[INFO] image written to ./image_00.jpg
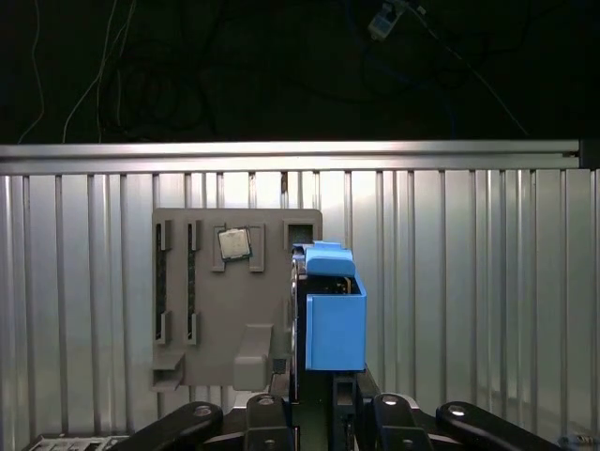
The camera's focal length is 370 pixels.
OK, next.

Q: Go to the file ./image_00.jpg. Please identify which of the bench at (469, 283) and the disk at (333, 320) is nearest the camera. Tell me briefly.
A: The disk is nearer.
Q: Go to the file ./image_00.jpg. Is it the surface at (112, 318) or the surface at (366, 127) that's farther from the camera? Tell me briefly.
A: The surface at (366, 127) is farther.
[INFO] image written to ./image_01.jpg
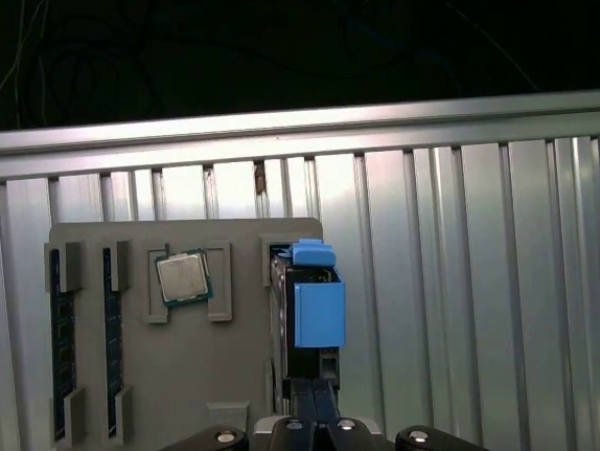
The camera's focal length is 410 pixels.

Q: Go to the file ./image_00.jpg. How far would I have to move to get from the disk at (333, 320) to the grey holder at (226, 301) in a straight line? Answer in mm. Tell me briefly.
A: Around 355 mm.
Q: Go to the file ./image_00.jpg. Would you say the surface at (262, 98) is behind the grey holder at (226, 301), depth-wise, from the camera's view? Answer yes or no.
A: Yes.
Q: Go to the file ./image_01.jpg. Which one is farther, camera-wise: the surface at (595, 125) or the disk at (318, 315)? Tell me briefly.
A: The more distant is the surface at (595, 125).
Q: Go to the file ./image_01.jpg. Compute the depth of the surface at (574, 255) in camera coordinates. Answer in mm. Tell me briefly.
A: Depth: 344 mm.
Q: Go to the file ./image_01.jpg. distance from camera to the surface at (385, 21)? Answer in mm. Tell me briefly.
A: It's roughly 1099 mm from the lens.
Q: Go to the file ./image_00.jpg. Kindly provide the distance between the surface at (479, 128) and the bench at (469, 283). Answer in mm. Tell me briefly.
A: I get 992 mm.
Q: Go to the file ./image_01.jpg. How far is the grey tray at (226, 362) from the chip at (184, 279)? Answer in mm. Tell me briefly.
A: Around 73 mm, point to point.
